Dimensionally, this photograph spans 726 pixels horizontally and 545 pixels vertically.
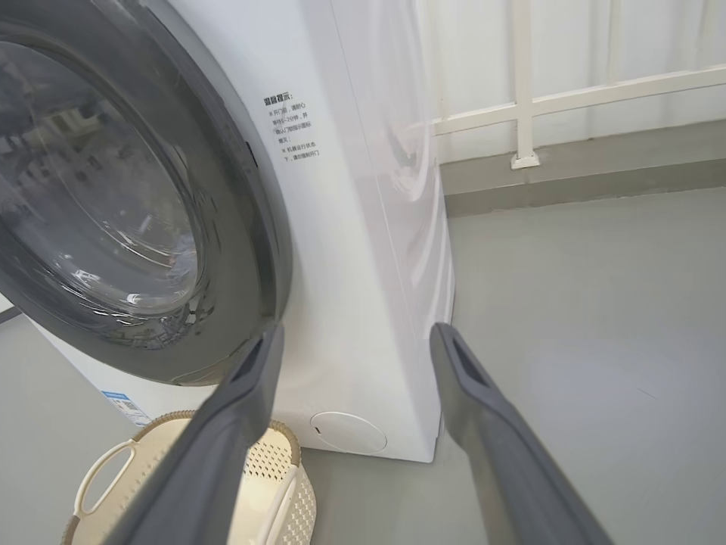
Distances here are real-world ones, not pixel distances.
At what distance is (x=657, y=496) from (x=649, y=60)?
87.9 centimetres

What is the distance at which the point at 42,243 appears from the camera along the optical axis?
433 mm

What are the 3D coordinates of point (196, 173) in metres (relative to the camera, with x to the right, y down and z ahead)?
(-0.120, -0.072, 0.263)

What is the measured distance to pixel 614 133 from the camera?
0.953m

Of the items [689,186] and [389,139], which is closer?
[389,139]

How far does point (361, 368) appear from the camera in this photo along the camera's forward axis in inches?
15.33

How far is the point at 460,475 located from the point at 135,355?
1.420 feet

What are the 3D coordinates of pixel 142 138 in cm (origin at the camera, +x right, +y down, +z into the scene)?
(-16.7, -10.2, 27.3)

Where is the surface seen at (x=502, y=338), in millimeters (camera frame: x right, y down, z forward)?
(236, 111, 635)

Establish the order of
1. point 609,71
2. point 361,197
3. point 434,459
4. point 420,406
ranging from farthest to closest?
point 609,71
point 434,459
point 420,406
point 361,197

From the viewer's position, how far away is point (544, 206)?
0.910m

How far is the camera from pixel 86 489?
17.75 inches

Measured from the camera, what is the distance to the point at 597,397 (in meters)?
0.509

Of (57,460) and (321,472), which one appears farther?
(57,460)

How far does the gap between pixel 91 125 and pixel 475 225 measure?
0.822 metres

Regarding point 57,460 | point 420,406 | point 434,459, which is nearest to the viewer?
point 420,406

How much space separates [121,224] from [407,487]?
1.602 feet

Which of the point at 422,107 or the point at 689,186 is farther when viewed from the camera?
the point at 689,186

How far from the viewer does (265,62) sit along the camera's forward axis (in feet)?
0.767

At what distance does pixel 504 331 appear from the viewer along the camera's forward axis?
647 mm

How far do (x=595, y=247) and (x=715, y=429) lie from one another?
0.398 meters

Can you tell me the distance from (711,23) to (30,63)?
3.721 ft

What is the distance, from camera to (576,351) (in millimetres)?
577
